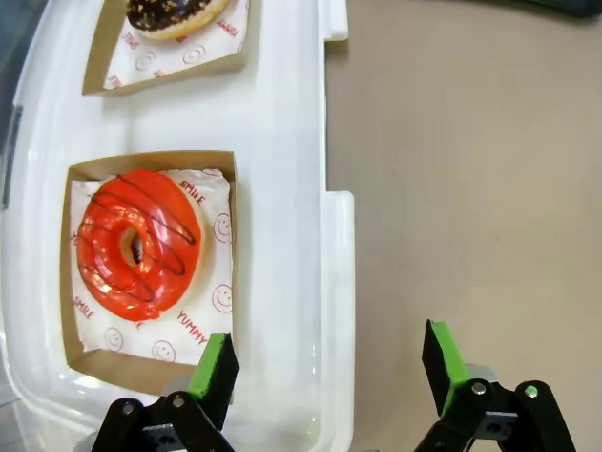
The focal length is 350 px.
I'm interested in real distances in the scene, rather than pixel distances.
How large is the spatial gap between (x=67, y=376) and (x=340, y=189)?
0.269m

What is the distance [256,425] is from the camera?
0.197 metres

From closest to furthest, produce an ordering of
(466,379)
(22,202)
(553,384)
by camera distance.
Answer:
1. (466,379)
2. (553,384)
3. (22,202)

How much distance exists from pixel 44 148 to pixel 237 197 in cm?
20.5

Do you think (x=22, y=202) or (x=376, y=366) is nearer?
(x=376, y=366)

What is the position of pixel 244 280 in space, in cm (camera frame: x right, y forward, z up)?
(-3.5, 20.9, -3.3)

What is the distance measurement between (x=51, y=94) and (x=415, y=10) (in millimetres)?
326

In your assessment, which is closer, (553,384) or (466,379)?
(466,379)

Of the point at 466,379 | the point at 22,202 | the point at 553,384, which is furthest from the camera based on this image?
the point at 22,202

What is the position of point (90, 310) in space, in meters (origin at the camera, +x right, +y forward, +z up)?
(-0.153, 0.214, -0.060)

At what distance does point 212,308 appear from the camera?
0.687ft

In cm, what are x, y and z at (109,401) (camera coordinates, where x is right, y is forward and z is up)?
(-14.9, 21.5, -13.6)

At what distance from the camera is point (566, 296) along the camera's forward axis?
18.4 cm

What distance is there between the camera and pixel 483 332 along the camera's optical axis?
0.192 metres

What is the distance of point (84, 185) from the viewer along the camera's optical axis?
0.209 m

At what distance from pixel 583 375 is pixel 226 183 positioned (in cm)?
28.9

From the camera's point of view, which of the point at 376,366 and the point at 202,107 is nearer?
the point at 376,366

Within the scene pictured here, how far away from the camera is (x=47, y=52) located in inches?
9.92

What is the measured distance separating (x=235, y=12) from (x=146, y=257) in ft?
0.618

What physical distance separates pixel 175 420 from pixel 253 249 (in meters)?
0.134

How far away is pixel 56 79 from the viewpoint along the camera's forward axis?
25.2 centimetres

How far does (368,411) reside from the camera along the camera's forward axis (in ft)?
0.648

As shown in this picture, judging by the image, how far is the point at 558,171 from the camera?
0.192 metres
